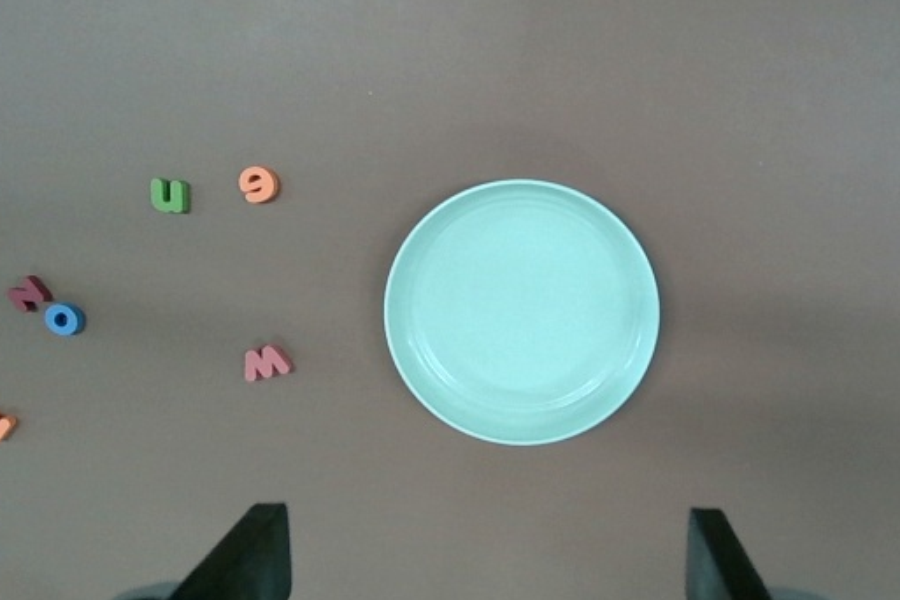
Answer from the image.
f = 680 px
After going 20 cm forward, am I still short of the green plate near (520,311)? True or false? True
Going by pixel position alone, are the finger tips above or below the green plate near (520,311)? Below
